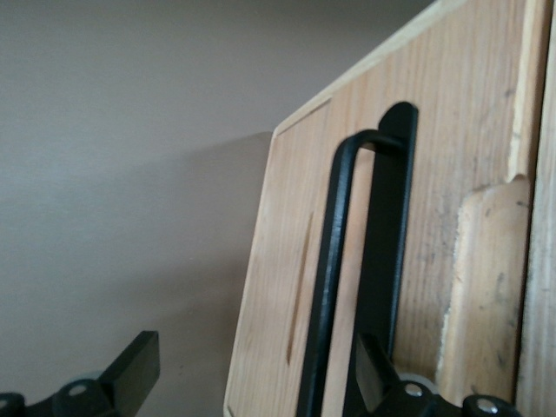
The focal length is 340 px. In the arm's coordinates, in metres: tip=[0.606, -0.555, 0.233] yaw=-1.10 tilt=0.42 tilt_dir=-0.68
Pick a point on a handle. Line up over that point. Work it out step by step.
Handle: at (393, 142)
Where the gripper would land: (189, 260)
Offset right in the image ≈ 0.068 m
Offset up in the image ≈ 0.088 m
Image right, in the arm's axes = (cos(yaw), sin(yaw)) = (cos(-1.10), sin(-1.10)) = (0.454, -0.891)
Image up, in the arm's axes = (-sin(yaw), cos(yaw)) = (0.891, 0.454)
Move = offset right · image right + offset up · image up = 0.068 · (0.454, -0.891) + 0.088 · (0.891, 0.454) = (0.109, -0.021) m
Target = tip + move = (0.606, -0.555) + (0.109, -0.021) = (0.715, -0.576) m
Length of the move = √(0.109² + (-0.021)²) = 0.111 m
Lined up before moving (within 0.02 m)? 0.111 ≥ 0.02, so no
